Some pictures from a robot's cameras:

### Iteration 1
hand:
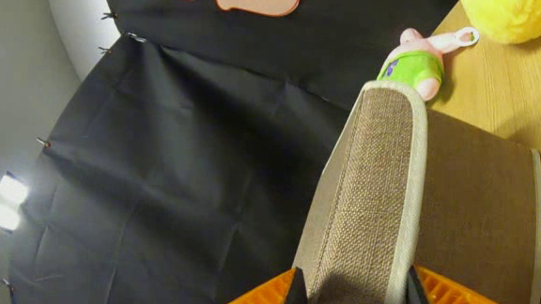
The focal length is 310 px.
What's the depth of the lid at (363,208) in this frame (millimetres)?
137 mm
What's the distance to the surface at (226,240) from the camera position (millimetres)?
1029 mm

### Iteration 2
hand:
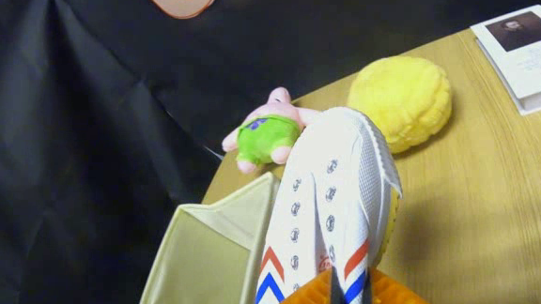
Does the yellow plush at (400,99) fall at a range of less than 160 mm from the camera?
nope
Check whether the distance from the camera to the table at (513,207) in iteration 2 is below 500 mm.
yep
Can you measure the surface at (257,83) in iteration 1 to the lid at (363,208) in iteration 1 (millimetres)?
1180 mm
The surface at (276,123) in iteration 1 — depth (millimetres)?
1203 mm
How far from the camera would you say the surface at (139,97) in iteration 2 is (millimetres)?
1119 mm
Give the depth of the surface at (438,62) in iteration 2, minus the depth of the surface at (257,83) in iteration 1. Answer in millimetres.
-727 mm
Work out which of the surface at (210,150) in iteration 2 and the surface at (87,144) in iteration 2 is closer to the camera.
the surface at (87,144) in iteration 2
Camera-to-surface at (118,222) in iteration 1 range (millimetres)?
1045 mm
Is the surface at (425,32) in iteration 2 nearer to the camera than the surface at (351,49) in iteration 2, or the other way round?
the surface at (425,32) in iteration 2
